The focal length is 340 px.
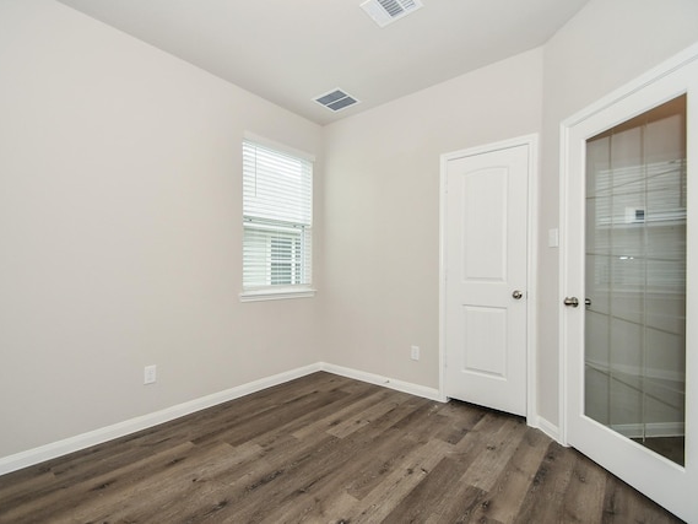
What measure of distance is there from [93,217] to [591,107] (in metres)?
3.26

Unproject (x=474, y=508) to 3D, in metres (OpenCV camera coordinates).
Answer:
(0.61, 1.21, 1.67)

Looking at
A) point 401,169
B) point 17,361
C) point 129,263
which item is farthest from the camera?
point 401,169

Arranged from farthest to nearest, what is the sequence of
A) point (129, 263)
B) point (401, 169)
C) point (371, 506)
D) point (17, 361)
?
1. point (401, 169)
2. point (129, 263)
3. point (17, 361)
4. point (371, 506)

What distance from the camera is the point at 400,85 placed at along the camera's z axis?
10.2ft

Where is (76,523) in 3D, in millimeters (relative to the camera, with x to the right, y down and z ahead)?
(-1258, 1207, 1572)

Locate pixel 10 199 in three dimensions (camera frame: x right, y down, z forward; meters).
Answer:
(-1.96, -0.36, 1.97)

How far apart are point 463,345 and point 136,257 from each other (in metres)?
2.68

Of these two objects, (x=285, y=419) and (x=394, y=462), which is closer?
(x=394, y=462)

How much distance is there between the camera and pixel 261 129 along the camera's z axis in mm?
3342

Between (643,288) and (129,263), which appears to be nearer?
(643,288)

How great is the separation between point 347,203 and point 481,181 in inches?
57.0

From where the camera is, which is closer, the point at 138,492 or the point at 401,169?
the point at 138,492

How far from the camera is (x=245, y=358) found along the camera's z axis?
10.5 ft

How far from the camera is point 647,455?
1726 mm

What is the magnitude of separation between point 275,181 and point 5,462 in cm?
279

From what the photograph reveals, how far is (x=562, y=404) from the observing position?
2.28m

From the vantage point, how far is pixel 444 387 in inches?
119

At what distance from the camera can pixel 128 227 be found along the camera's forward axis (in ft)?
7.96

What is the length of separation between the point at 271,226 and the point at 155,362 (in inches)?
62.6

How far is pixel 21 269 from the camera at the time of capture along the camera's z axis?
200 cm

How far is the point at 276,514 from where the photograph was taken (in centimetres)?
163

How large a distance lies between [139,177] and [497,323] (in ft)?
9.75
